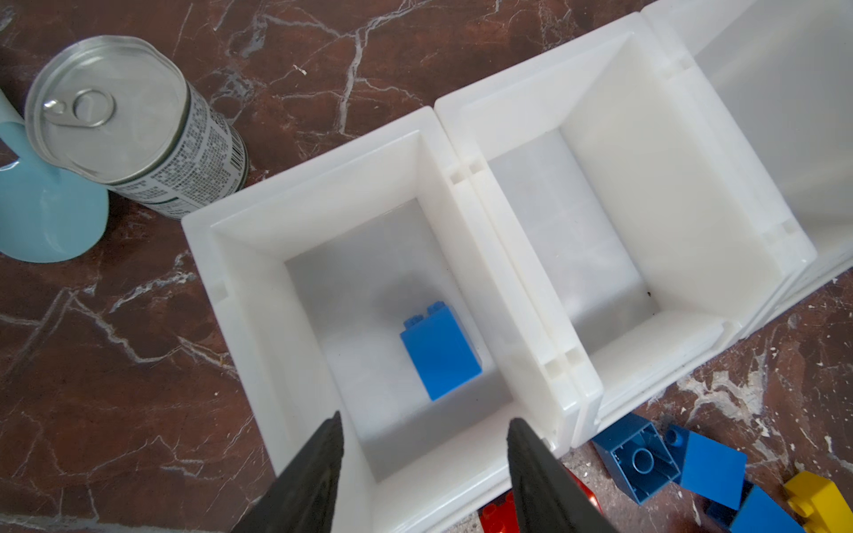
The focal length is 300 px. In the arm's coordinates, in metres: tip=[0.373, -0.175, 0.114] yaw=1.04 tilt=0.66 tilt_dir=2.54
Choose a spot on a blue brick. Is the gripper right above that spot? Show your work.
Blue brick: pixel (433, 337)
Where the gripper would land: (414, 382)
Gap right in the picture ≈ 0.011 m
Gap up in the picture ≈ 0.027 m
Picture right, in the arm's axes = (cos(yaw), sin(yaw)) = (cos(1.04), sin(1.04)) = (0.506, 0.862)
Picture up, in the arm's axes = (-sin(yaw), cos(yaw)) = (-0.862, 0.506)
Move = gap right × picture right + gap up × picture up = 0.011 × (0.506, 0.862) + 0.027 × (-0.862, 0.506) = (-0.018, 0.023) m
New position = tip + move = (0.373, -0.175) + (-0.018, 0.023) = (0.355, -0.152) m
Distance to move = √((-0.018)² + 0.023²) = 0.029 m
Lined up (within 0.02 m)? 0.029 ≥ 0.02, so no
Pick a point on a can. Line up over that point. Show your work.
Can: pixel (122, 125)
Where the gripper would land: (414, 382)
Gap right in the picture ≈ -0.151 m
Gap up in the picture ≈ 0.129 m
Picture right, in the arm's axes = (cos(yaw), sin(yaw)) = (cos(1.04), sin(1.04)) = (0.506, 0.862)
Picture up, in the arm's axes = (-sin(yaw), cos(yaw)) = (-0.862, 0.506)
Move = gap right × picture right + gap up × picture up = -0.151 × (0.506, 0.862) + 0.129 × (-0.862, 0.506) = (-0.188, -0.065) m
New position = tip + move = (0.373, -0.175) + (-0.188, -0.065) = (0.185, -0.240) m
Distance to move = √((-0.188)² + (-0.065)²) = 0.199 m
Already lined up (within 0.02 m)? 0.199 ≥ 0.02, so no
